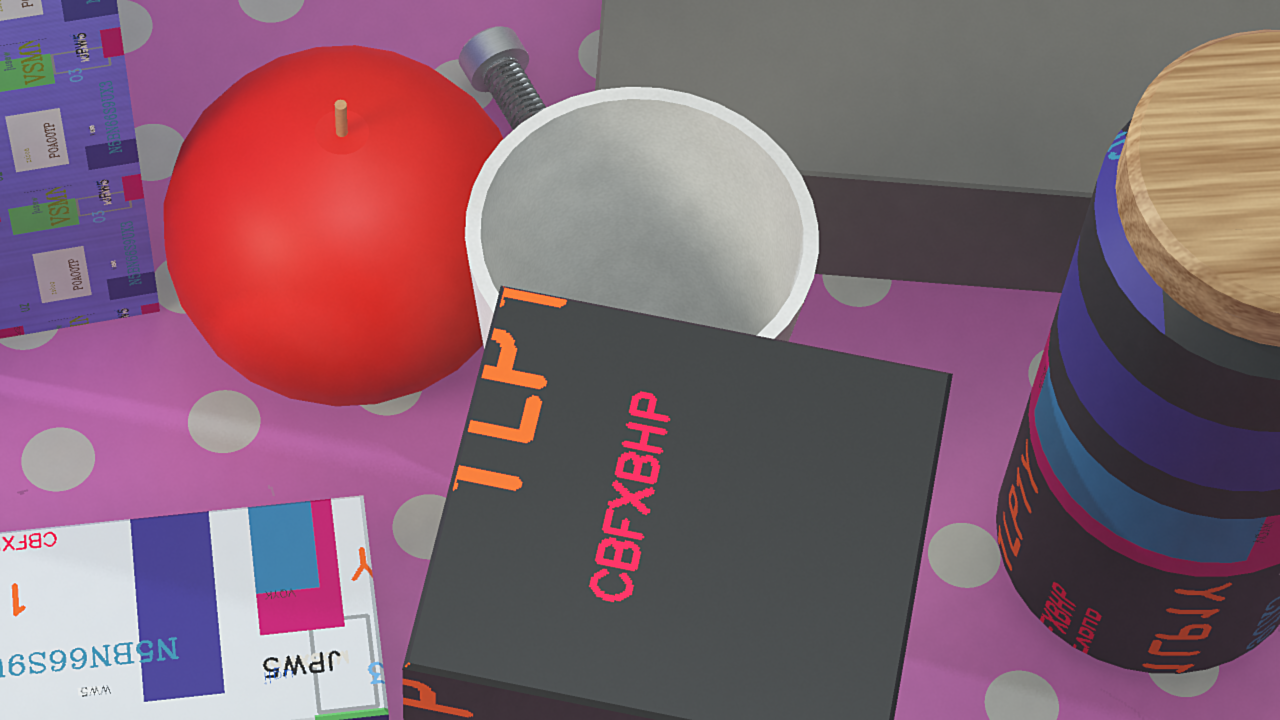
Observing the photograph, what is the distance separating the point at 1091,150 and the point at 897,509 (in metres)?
0.25

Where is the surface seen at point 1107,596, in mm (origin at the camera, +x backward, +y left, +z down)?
(-696, -99, 50)

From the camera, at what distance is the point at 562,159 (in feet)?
2.22

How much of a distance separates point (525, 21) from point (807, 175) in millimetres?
104

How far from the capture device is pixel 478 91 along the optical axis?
2.606 feet

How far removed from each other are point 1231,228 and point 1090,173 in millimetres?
141

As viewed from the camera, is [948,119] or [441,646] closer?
[441,646]

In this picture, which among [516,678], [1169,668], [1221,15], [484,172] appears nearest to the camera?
[516,678]

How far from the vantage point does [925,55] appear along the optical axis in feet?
2.48

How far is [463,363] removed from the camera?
72.8 cm

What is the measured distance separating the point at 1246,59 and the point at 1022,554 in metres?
0.14

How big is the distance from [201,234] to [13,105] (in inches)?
1.97

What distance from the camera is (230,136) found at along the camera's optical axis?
702 millimetres

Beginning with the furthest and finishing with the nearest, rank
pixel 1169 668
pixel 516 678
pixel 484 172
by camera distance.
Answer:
1. pixel 1169 668
2. pixel 484 172
3. pixel 516 678

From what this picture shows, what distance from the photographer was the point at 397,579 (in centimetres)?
72.7

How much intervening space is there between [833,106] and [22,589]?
0.697 feet

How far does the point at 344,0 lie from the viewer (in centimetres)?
80.6

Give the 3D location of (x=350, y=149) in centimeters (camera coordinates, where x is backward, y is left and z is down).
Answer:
(-69.5, 6.1, -4.5)

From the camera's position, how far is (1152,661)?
2.340ft

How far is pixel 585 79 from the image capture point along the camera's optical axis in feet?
2.62

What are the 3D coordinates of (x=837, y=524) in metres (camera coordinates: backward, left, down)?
(-0.506, -0.030, 0.025)
